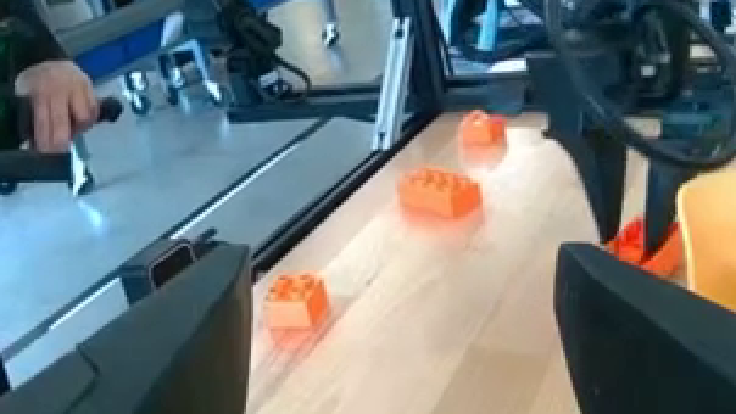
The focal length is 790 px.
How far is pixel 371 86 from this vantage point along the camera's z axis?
0.968 metres

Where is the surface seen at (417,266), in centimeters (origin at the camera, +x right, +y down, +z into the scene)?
(3.4, 4.1, 55.8)

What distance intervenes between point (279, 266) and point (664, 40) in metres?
0.328

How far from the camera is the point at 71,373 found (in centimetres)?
6.8

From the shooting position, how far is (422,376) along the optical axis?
0.440m

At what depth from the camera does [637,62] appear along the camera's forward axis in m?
0.404

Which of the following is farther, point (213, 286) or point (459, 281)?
point (459, 281)

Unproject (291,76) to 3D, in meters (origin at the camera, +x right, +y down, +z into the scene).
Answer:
(-0.107, -0.181, 1.067)

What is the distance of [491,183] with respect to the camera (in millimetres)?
660

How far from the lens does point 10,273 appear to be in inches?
126.02

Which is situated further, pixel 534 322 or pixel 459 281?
pixel 459 281

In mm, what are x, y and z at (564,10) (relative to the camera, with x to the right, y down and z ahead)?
(105, -106, 419)

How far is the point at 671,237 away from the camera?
459 mm

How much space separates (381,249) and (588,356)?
1.609ft

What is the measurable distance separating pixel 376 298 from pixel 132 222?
3.086 m

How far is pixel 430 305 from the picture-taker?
19.96 inches

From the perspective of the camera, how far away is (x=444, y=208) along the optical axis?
2.050ft

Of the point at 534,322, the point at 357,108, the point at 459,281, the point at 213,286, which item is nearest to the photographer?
the point at 213,286

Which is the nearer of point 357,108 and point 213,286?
point 213,286

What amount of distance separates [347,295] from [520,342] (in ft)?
0.444

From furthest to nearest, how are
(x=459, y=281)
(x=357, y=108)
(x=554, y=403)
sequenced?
(x=357, y=108)
(x=459, y=281)
(x=554, y=403)

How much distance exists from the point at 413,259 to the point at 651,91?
209 mm

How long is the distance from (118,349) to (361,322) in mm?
437
